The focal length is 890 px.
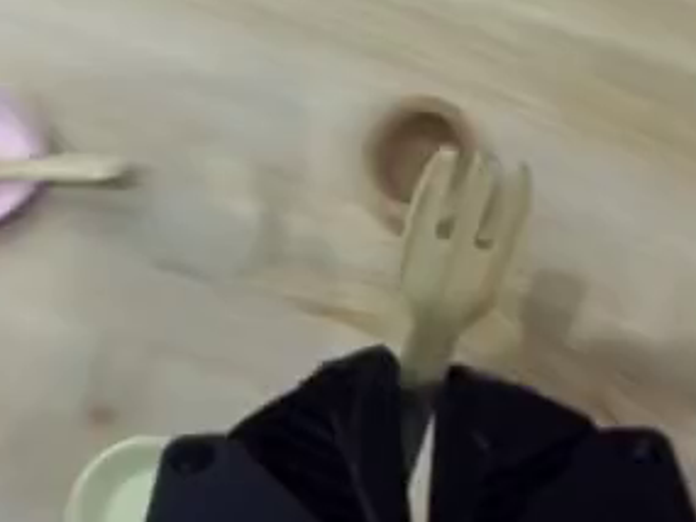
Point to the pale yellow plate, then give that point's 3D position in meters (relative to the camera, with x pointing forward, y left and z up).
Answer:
(116, 515), at (0.444, 0.114, -0.126)

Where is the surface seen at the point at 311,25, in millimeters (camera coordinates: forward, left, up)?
(474, 18, 122)

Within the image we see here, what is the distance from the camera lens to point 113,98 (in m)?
0.478

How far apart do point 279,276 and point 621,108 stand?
0.638ft

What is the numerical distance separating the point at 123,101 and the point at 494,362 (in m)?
0.234

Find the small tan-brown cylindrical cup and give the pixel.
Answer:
(418, 147)

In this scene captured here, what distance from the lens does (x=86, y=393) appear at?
0.458 meters

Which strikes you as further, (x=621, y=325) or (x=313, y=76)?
(x=313, y=76)

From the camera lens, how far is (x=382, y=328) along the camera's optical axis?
448 millimetres

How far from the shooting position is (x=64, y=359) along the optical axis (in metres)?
0.462

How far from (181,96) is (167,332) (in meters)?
0.123

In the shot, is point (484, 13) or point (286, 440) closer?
point (286, 440)

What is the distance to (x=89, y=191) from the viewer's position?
0.473m

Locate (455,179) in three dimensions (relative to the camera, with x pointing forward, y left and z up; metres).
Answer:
(0.197, -0.024, 0.018)

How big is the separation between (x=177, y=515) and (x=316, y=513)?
2.2cm

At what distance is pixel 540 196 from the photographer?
45.0 centimetres

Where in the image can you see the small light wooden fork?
(450, 267)

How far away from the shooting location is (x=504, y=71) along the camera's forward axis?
461mm

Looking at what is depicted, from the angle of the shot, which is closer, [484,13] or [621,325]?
[621,325]

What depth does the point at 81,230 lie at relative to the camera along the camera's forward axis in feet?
1.544
